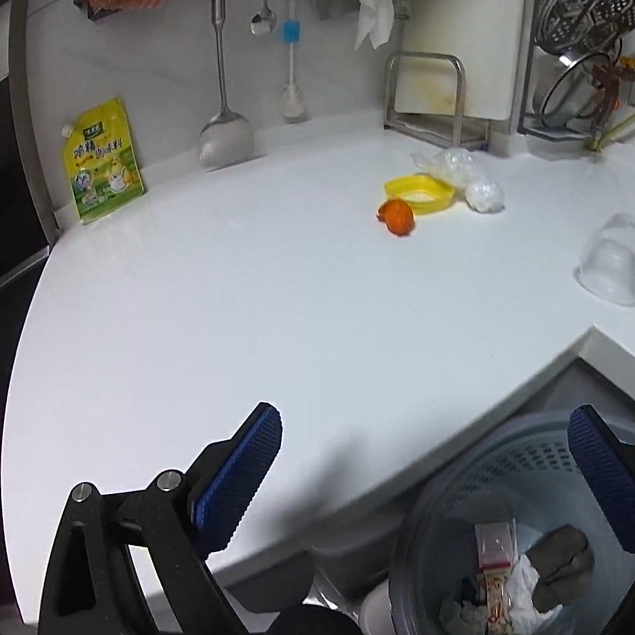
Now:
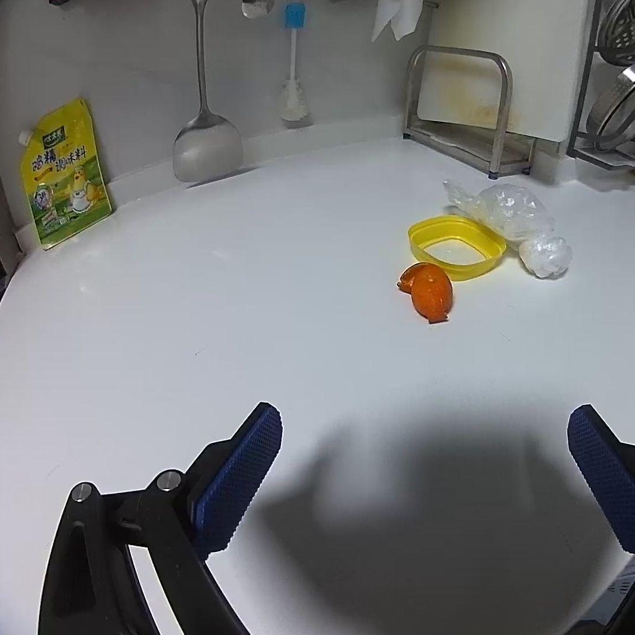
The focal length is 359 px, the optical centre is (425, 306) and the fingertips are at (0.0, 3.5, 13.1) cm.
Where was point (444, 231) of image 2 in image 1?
[411, 186]
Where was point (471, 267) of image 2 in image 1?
[428, 204]
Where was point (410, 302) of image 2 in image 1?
[382, 225]
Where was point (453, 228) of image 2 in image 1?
[418, 184]
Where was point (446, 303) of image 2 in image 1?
[409, 225]
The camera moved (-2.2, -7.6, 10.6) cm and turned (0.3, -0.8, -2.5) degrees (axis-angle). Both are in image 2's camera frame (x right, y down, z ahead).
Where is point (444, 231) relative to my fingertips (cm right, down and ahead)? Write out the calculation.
In image 1: (411, 186)
Lens distortion: too large to triangulate
Depth by eye ~ 31.4 cm
Right of the camera = (x - centre x) * depth / focal length = (444 - 425) * 31.4 / 359 = 1.7 cm
Down from the camera = (y - centre y) * depth / focal length = (231 - 306) * 31.4 / 359 = -6.6 cm
From the fingertips = (right, down, depth) - fingertips = (1.7, -6.6, 31.4) - (0.0, 3.5, 13.1) = (1.7, -10.1, 18.3) cm
Between the fingers? no
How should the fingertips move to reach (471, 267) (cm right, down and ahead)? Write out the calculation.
In image 1: (428, 204)
Lens distortion: small
Corrected for the turn = (428, 204) rotated by (-0.3, 0.8, 2.5) degrees = (437, 206)
Shift in y = 206 - 267 = -61 px
Pixels from centre = 206 - 306 = -100 px
Depth = (focal length * move down - pixels from centre * move ahead) / shift = (359 * (-7.6) - (-100) * 10.6) / (-61) = (-2728.4 - (-1060)) / (-61) = -1668.4 / (-61) = 27.4 cm
Right of the camera = (x - centre x) * depth / focal length = (471 - 425) * 27.4 / 359 = 3.5 cm
Down from the camera = (y - centre y) * depth / focal length = (267 - 306) * 27.4 / 359 = -3.0 cm
From the fingertips = (right, down, depth) - fingertips = (3.5, -3.0, 27.4) - (0.0, 3.5, 13.1) = (3.5, -6.5, 14.3) cm
Between the fingers? no
